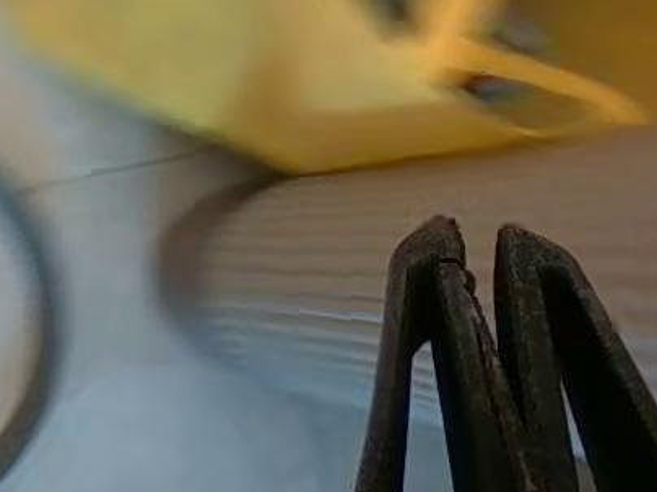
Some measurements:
Between the spot at pixel <234, 463> and the spot at pixel <361, 268>, the greater distance from the camera belongs to the spot at pixel <234, 463>.
The image puts the spot at pixel <275, 239> at a depth of 559mm.
Looking at the spot at pixel <280, 411> and the spot at pixel <592, 51>, what sits nearer the lens is the spot at pixel <592, 51>.
Measured point to point, the spot at pixel <43, 427> and the spot at pixel <361, 268> are 289mm apart.
From where the picture was taken, the spot at pixel <122, 75> is about 624mm away.
The vector from the spot at pixel <275, 239> to the spot at pixel <592, 51> has a length of 195mm.
